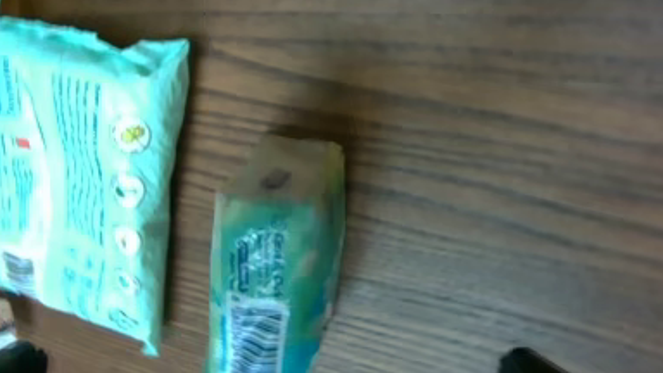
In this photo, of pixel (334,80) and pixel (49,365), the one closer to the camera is pixel (49,365).
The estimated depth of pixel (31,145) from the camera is 0.180m.
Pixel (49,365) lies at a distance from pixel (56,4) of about 0.147m.
